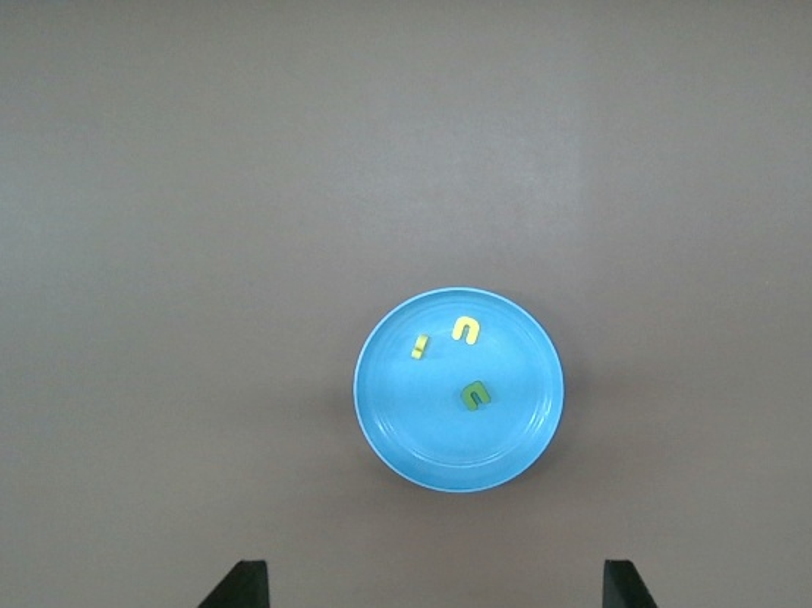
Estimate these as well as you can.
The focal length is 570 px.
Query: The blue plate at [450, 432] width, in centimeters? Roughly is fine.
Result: I'd estimate 20 centimeters.
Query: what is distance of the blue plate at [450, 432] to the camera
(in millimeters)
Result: Somewhere near 560 millimeters.
